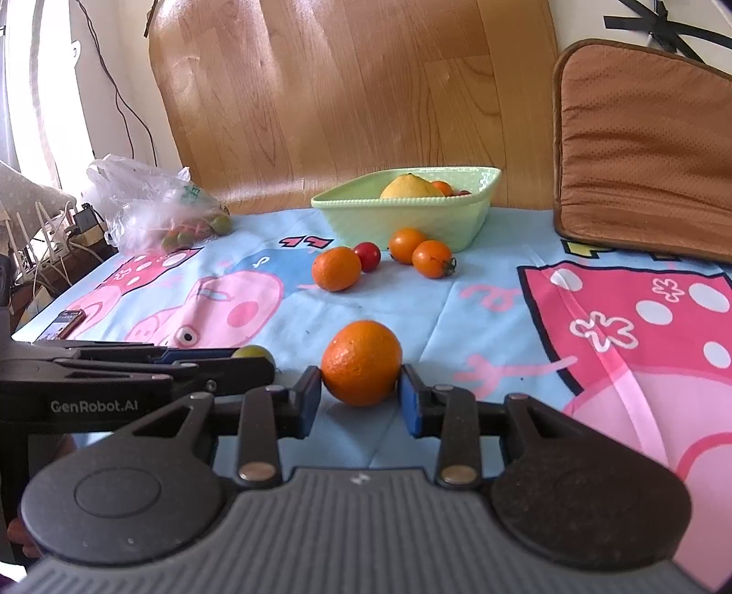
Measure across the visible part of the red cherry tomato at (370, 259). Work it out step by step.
Physical size ≈ 2.4 cm
Edge pixels: (362, 242), (375, 269)
Size in pixels = √((375 − 362)² + (269 − 242)²) = 30 px
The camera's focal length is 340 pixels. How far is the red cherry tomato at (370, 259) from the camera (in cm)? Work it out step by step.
Depth = focal length × physical size ÷ size in pixels = 340 × 2.4 ÷ 30 = 27.2 cm
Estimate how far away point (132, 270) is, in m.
0.45
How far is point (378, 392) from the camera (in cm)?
13.8
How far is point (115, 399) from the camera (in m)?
0.09
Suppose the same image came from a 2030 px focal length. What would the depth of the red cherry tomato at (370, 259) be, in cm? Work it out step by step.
Depth = focal length × physical size ÷ size in pixels = 2030 × 2.4 ÷ 30 = 162.4 cm
